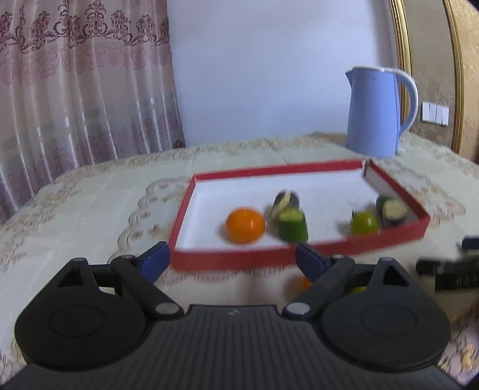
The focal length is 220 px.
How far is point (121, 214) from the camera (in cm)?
34.2
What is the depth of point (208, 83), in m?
1.168
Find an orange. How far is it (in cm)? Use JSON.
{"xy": [245, 224], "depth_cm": 24.0}
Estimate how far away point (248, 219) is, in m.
0.243
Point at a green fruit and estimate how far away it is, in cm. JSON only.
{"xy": [363, 222], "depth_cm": 22.4}
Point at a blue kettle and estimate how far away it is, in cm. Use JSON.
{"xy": [374, 127], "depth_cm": 46.2}
